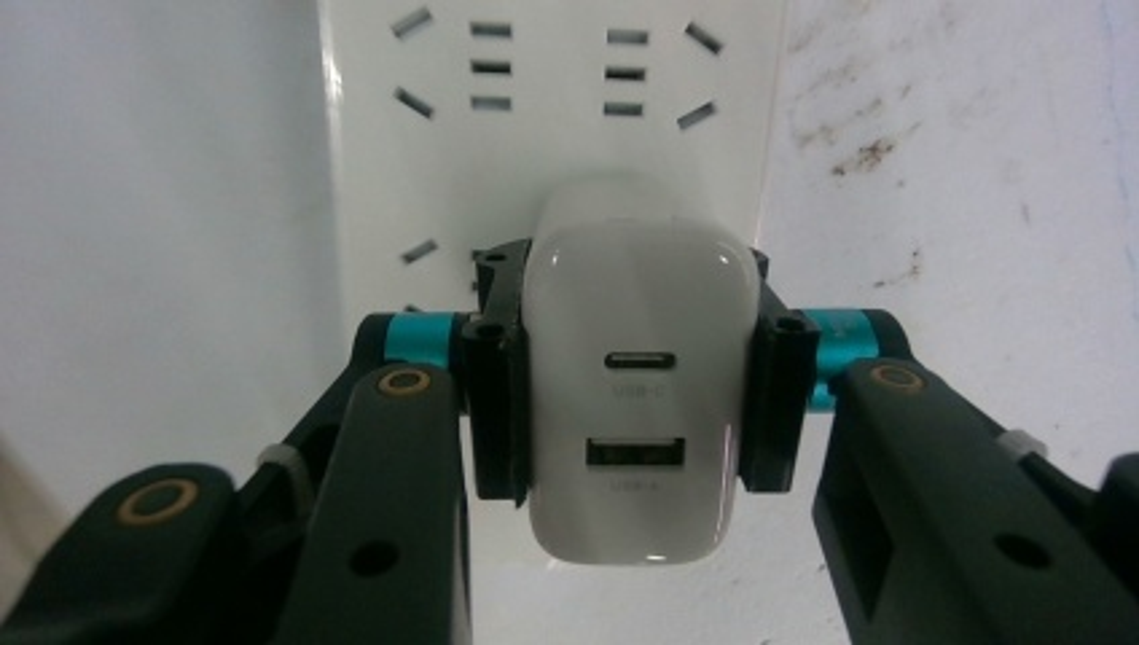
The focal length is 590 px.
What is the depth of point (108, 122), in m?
0.14
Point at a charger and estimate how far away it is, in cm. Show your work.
Pixel: (632, 404)
Edge pixels: (530, 370), (745, 370)
Span in the image = 745 − 530 = 215 px
Real span ≈ 3.1 cm
Depth = focal length × real span / span in the image = 590 × 3.1 / 215 = 8.5 cm
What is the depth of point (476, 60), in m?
0.11
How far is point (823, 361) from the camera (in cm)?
8.3
